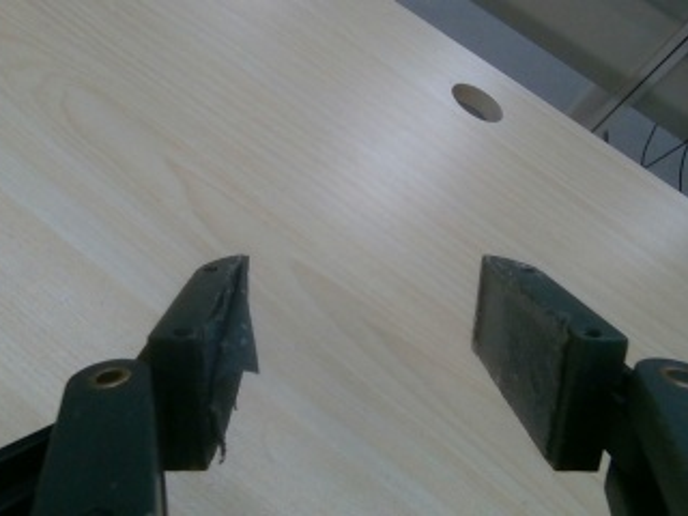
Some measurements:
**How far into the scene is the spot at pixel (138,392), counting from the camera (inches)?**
Approximately 2.4 inches.

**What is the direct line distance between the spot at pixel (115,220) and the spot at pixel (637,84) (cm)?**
Approximately 168.4 centimetres.

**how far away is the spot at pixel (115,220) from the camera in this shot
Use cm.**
Approximately 21.1 centimetres.

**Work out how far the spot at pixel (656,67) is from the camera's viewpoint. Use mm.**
Approximately 1421 millimetres.

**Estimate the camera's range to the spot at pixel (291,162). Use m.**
Approximately 0.278 metres.

